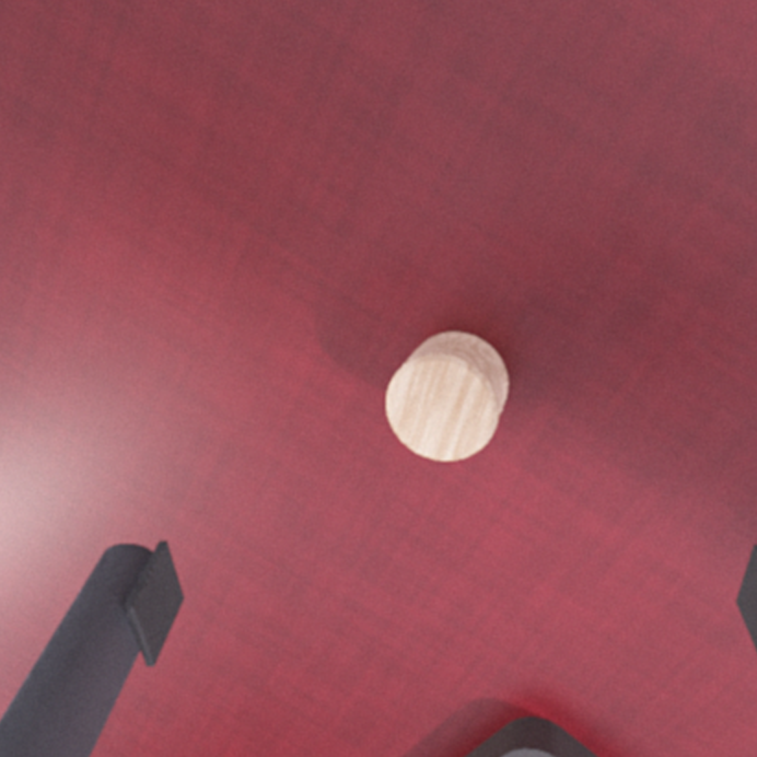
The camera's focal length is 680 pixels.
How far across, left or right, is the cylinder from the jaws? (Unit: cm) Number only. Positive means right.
-0.4

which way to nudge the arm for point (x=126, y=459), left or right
left

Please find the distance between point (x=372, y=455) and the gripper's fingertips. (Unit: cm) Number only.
8.6

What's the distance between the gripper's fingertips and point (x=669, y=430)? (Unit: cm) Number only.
8.6

